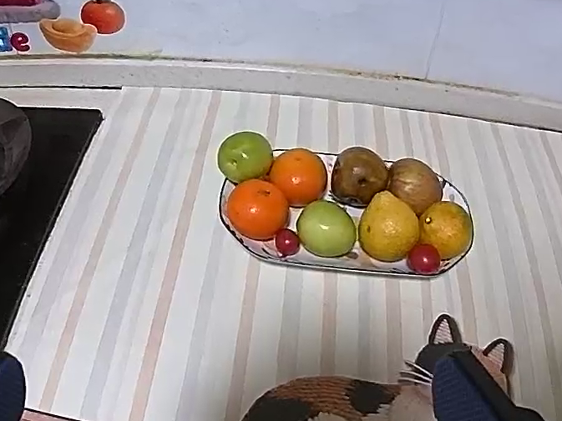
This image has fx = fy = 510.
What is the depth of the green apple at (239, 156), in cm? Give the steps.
Actual size ≈ 6.0 cm
Endpoints: (217, 163), (272, 148)
Size in pixels = sqrt((272 - 217)^2 + (163 - 148)^2) = 57 px
Distance = focal length * actual size / size in pixels = 510 * 6.0 / 57 = 53.7 cm
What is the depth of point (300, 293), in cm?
49.7
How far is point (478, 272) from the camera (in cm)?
50.7
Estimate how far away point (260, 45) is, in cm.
66.1
